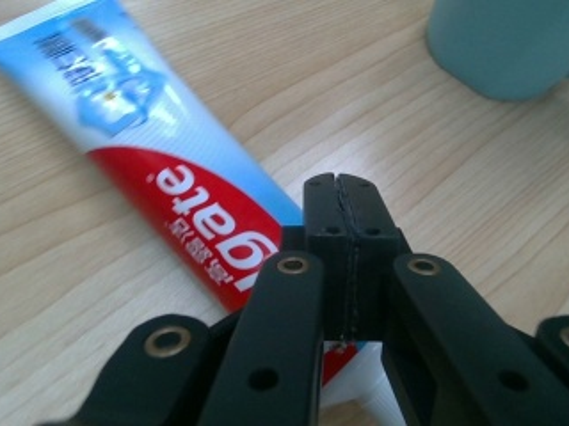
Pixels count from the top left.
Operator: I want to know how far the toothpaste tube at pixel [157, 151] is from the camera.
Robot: Estimated at 12.5cm.
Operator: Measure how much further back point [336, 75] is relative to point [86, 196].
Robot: About 3.3cm.
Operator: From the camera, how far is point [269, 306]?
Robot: That's 6.6cm.
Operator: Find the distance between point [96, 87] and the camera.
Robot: Somewhere near 13.6cm.
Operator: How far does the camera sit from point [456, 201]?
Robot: Approximately 15.7cm.
